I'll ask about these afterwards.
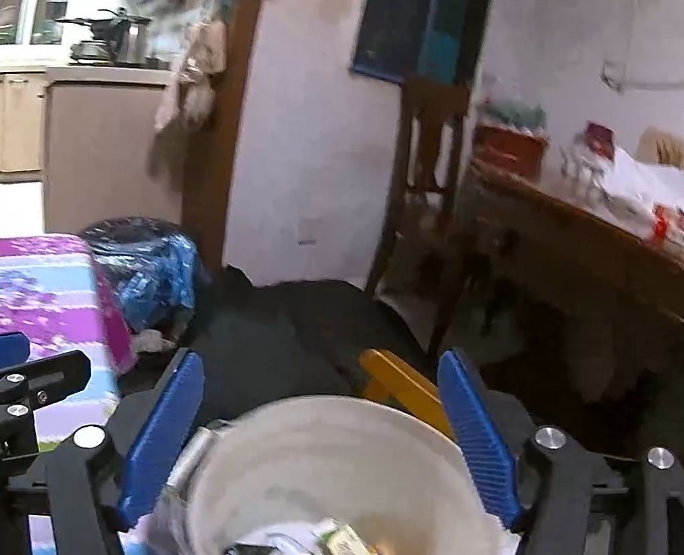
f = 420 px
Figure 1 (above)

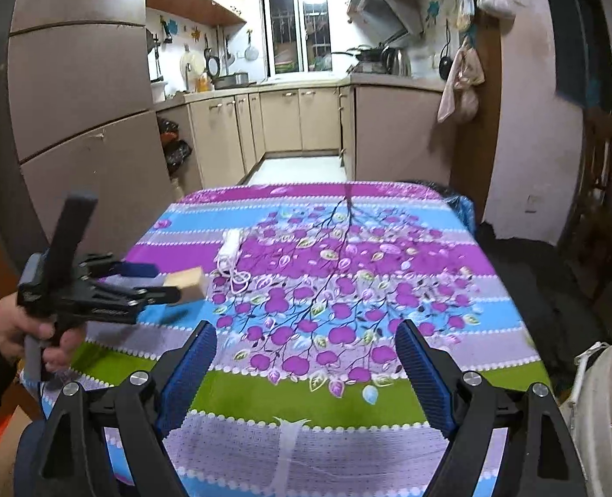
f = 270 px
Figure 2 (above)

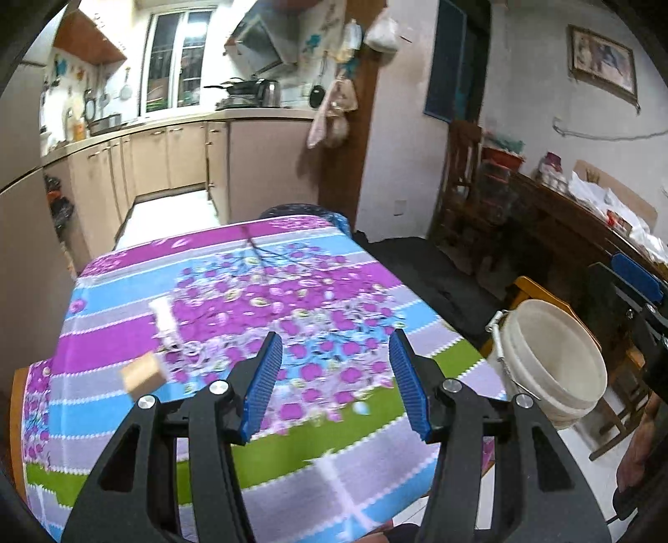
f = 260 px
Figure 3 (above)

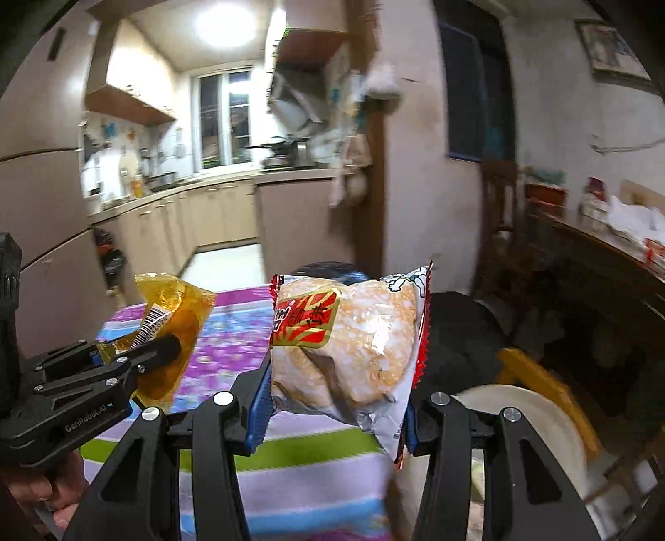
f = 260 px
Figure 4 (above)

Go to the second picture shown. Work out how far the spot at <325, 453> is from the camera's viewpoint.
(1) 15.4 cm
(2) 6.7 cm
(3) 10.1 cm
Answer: 1
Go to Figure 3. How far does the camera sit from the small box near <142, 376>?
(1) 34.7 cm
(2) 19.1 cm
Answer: 2
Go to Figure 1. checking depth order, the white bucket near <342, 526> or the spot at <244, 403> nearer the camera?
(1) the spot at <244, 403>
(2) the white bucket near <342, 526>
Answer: 2
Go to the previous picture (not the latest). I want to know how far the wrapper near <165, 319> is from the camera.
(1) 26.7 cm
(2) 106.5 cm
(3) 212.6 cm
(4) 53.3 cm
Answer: 1
